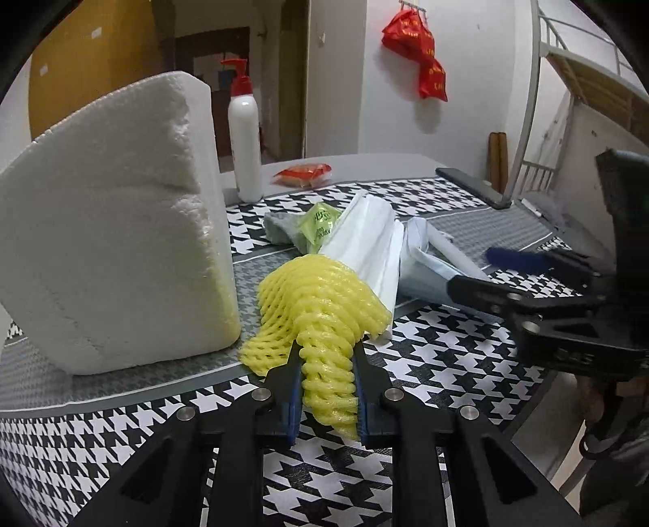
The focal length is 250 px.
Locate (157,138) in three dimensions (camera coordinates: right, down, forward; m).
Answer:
(-0.061, -0.052, 0.063)

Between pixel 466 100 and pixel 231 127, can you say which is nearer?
pixel 231 127

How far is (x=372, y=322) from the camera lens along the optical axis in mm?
115

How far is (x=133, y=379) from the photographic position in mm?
130

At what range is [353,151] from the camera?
1.30 m

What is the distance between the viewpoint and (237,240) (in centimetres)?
25.1

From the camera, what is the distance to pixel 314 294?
110mm

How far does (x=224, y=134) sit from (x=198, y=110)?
378.0 centimetres

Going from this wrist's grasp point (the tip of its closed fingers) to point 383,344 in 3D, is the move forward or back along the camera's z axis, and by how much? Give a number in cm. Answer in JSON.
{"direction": "forward", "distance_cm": 3.5}

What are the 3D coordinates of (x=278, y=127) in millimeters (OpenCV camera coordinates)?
(-540, -1739, 2379)

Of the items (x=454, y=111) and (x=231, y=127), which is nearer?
(x=231, y=127)

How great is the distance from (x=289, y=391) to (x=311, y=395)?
0.45 inches

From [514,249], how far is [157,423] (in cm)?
41.5

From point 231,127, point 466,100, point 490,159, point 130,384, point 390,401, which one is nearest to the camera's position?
point 390,401

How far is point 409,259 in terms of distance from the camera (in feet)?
0.57

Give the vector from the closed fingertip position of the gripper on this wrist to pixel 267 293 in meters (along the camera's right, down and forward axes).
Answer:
(-0.035, -0.028, 0.015)

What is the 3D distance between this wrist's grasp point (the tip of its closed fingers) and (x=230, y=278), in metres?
0.08

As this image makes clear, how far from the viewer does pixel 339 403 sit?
0.09 m

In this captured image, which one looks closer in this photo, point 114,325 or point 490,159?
point 114,325

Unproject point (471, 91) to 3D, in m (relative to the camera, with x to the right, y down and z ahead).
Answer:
(1.064, -1.393, 1.189)

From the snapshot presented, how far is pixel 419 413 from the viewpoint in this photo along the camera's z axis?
6.7cm

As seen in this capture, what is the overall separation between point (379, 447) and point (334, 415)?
23 millimetres

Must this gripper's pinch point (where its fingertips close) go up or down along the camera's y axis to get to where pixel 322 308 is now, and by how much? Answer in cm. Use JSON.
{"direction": "up", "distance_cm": 2.4}

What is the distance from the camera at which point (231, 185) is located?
1.186ft

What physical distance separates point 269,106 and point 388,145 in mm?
2121

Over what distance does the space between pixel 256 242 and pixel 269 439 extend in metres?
0.21

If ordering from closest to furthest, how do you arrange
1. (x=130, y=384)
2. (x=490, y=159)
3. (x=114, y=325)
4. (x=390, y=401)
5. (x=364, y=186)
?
1. (x=390, y=401)
2. (x=114, y=325)
3. (x=130, y=384)
4. (x=364, y=186)
5. (x=490, y=159)
